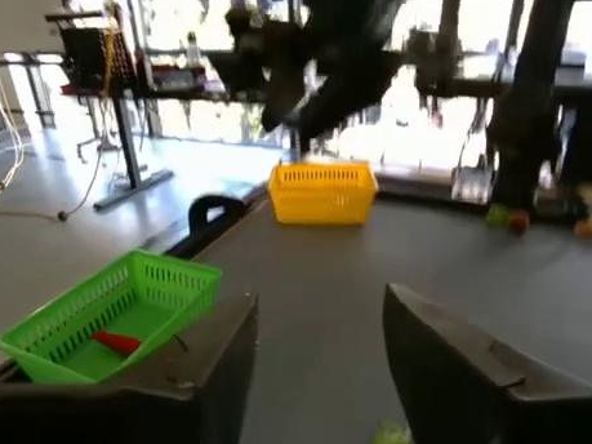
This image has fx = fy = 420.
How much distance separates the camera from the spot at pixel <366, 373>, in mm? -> ~347 millimeters
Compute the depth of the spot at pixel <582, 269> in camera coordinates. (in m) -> ~0.483 meters
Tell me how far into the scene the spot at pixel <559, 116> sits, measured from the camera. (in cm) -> ~53.9 centimeters
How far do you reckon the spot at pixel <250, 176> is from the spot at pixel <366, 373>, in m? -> ~3.005 meters
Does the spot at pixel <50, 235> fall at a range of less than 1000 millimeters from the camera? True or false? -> false
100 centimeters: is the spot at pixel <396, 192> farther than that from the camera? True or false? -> false
